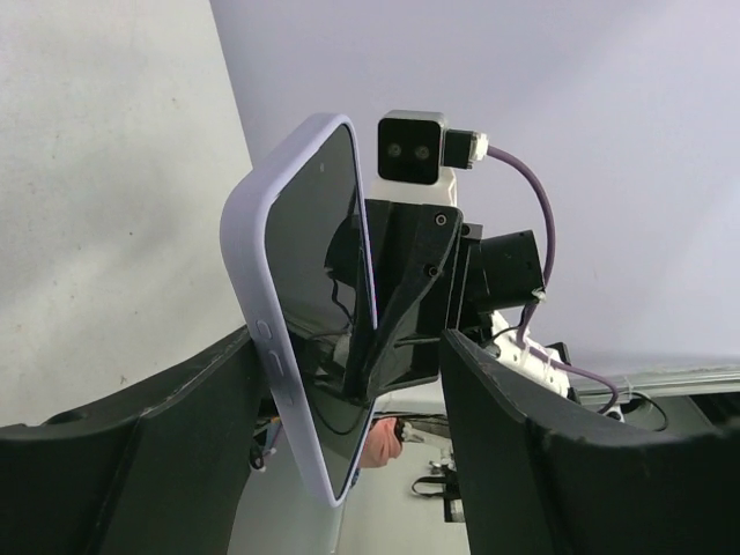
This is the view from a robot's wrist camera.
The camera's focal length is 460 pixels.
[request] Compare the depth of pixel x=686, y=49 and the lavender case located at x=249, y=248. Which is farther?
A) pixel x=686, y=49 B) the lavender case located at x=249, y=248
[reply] A
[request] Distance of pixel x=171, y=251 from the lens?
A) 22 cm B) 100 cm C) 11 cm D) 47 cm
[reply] D
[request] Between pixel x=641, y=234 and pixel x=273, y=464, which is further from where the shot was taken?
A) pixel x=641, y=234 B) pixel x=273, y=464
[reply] A
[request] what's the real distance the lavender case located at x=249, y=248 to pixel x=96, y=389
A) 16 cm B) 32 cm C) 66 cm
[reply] B
